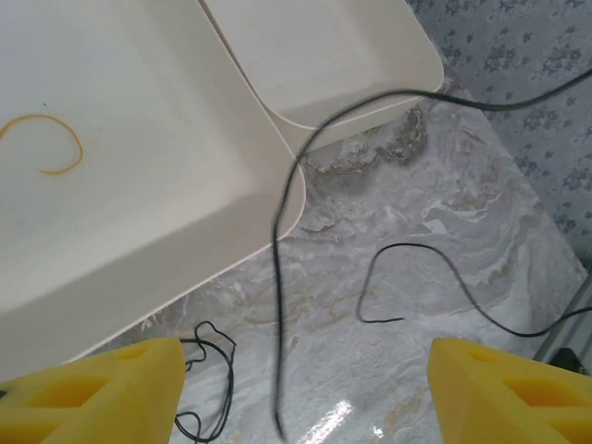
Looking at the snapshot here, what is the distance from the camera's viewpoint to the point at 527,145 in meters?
0.601

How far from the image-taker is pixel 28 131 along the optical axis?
28.0 centimetres

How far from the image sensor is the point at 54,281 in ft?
0.845

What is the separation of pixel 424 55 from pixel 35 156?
410mm

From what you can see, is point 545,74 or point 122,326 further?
point 545,74

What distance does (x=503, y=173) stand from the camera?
536 millimetres

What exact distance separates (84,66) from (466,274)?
17.97 inches

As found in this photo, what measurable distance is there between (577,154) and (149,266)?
2.050 ft

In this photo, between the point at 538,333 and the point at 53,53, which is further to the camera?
the point at 538,333

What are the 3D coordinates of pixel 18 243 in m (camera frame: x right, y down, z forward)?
(-0.200, 0.015, 0.255)

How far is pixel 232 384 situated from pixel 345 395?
0.348 ft

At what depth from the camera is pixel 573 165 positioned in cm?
56.3

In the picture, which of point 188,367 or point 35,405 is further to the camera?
point 188,367

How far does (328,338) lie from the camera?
33.8 cm

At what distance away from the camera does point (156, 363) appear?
3.10 inches

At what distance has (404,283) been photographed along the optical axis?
1.295 ft

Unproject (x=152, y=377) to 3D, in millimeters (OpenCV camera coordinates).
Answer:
(-32, 33, 77)

